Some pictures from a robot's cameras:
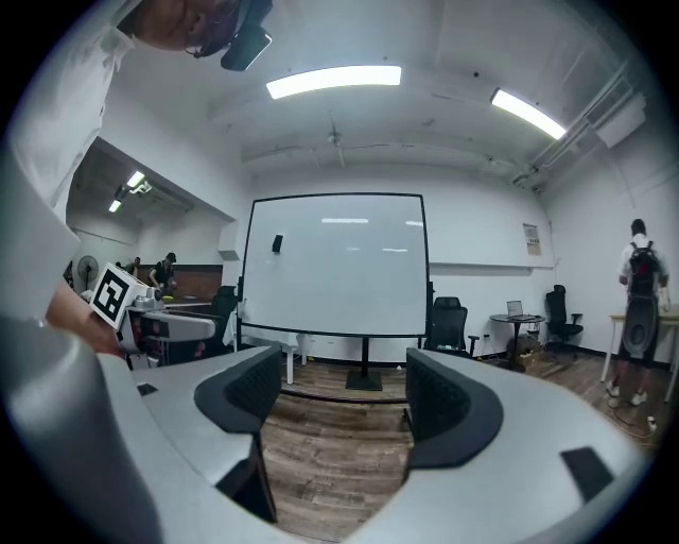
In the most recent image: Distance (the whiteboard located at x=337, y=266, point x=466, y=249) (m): 2.21
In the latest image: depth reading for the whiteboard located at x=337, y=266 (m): 0.98
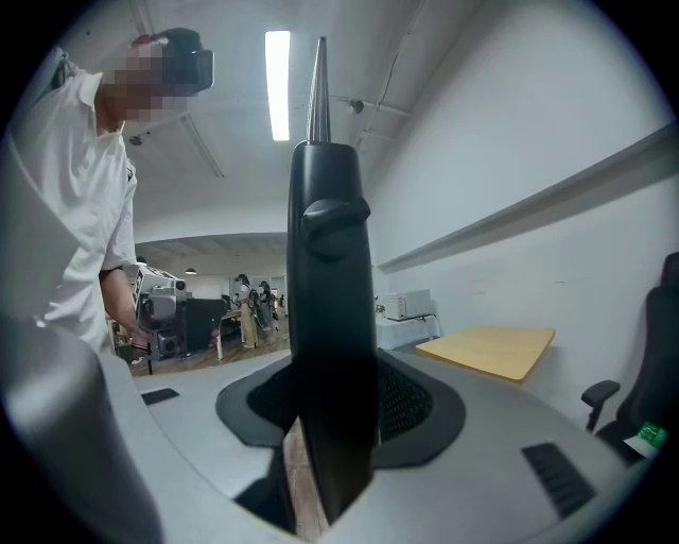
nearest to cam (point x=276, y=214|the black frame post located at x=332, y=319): black frame post located at x=332, y=319
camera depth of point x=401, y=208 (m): 2.02
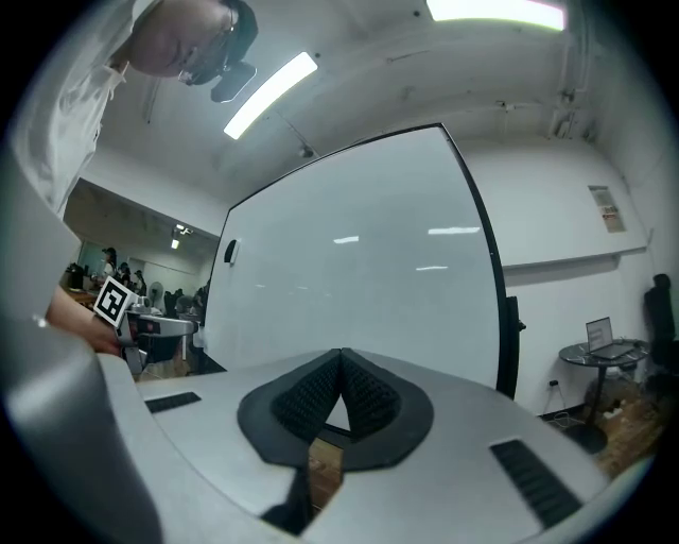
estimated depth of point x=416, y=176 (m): 0.38
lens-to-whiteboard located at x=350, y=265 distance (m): 0.41
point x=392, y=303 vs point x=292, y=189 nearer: point x=392, y=303
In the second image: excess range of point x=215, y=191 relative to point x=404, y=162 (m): 0.84
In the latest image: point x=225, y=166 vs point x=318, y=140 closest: point x=318, y=140
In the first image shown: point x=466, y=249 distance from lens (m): 2.05
